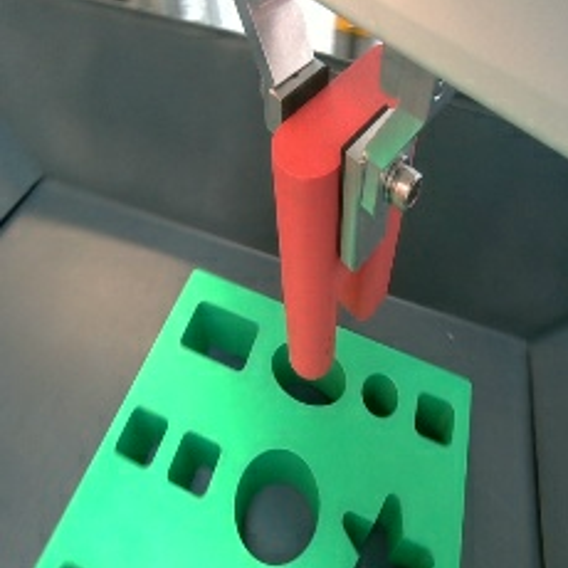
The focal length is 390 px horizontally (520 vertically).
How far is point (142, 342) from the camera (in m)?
0.344
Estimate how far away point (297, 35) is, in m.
0.124
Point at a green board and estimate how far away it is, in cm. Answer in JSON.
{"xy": [216, 430], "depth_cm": 25.8}
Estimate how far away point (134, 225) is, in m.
0.410
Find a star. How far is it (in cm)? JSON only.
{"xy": [386, 564], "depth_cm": 26.7}
